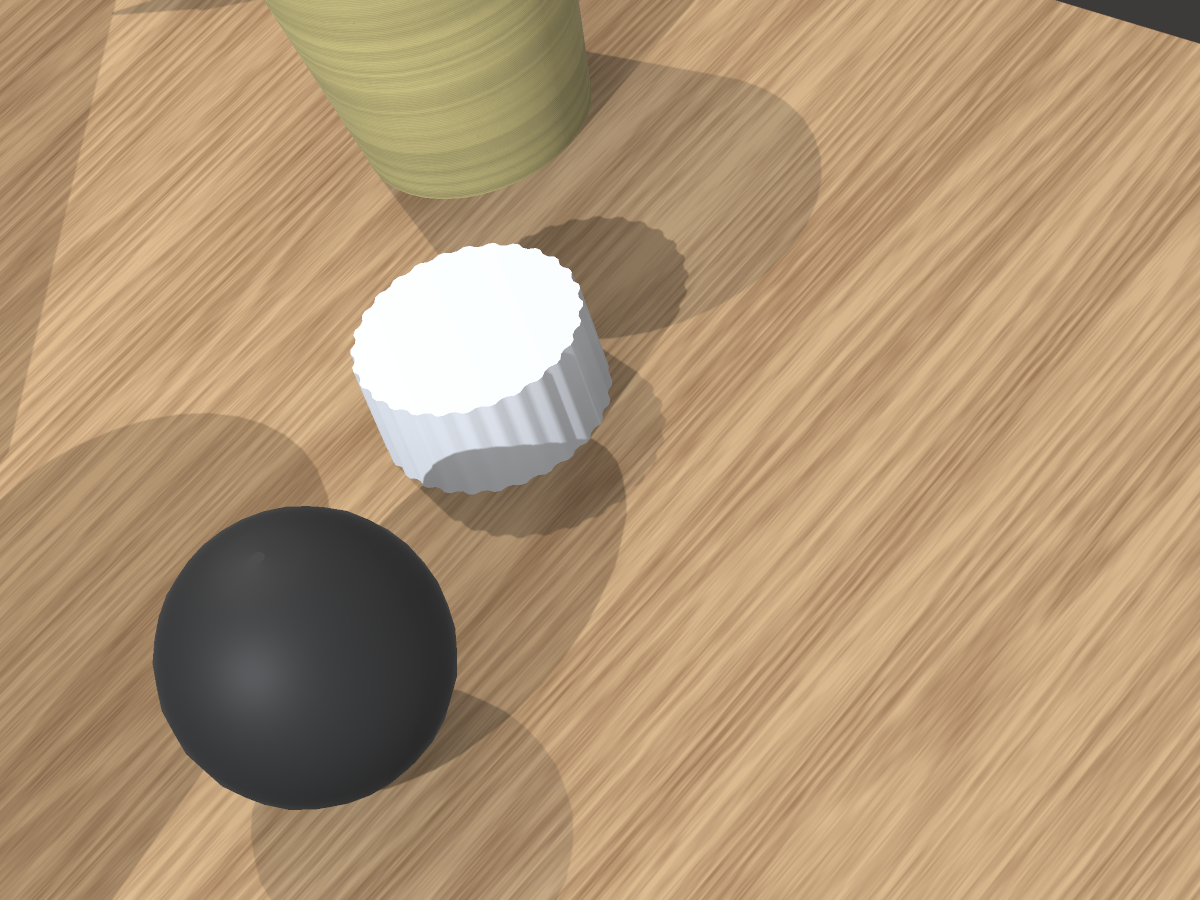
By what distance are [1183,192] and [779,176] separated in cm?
8.9

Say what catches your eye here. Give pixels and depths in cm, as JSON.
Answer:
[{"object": "cap", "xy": [482, 368], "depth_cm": 72.1}]

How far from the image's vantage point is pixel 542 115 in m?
0.785

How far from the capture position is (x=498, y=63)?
76.6 cm

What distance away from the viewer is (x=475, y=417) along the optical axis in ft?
2.346

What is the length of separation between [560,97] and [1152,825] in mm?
237

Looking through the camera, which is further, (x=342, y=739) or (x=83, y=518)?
(x=83, y=518)

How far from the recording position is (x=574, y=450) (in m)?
0.732

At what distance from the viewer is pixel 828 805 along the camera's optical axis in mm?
652

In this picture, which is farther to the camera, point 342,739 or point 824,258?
point 824,258

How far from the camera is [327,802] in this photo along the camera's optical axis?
26.08 inches

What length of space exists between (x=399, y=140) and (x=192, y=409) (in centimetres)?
7.4

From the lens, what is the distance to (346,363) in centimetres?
76.8

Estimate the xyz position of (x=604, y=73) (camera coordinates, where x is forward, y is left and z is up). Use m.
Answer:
(0.813, -0.001, 0.085)

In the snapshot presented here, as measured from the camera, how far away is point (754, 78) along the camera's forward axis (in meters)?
0.798

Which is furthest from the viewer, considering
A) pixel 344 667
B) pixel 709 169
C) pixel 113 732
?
pixel 709 169

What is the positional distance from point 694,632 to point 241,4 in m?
0.250

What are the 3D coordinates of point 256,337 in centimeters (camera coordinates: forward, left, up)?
(78.2, 7.5, 2.4)
